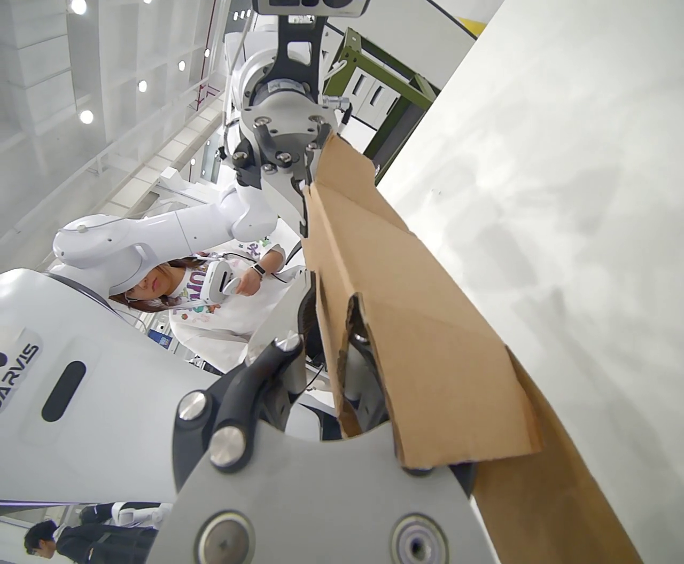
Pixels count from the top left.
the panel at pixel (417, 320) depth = 3 in
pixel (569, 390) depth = 7 in
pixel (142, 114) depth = 182 in
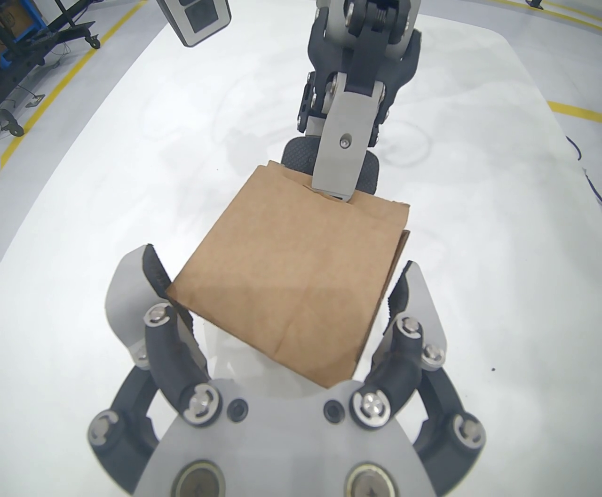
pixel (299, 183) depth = 5 in
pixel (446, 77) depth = 11 in
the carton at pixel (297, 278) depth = 4 in
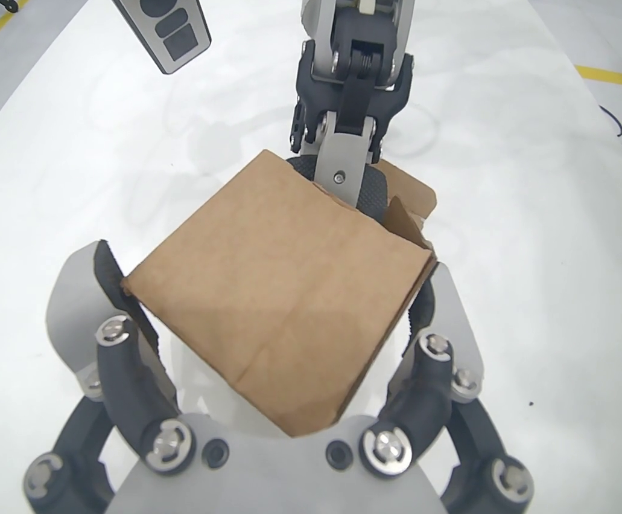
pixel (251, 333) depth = 4 in
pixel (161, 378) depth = 3 in
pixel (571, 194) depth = 10 in
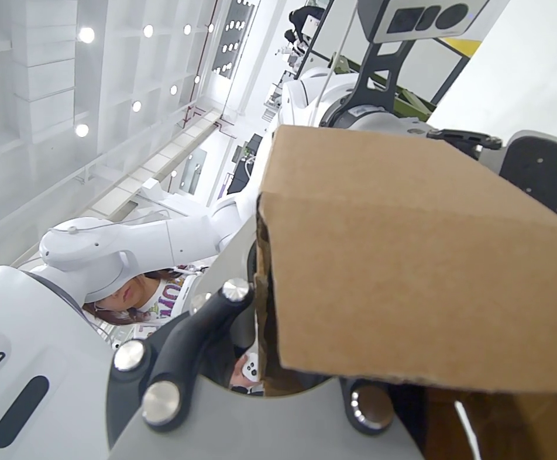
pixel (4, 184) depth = 137 in
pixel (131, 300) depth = 32 in
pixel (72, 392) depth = 12 in
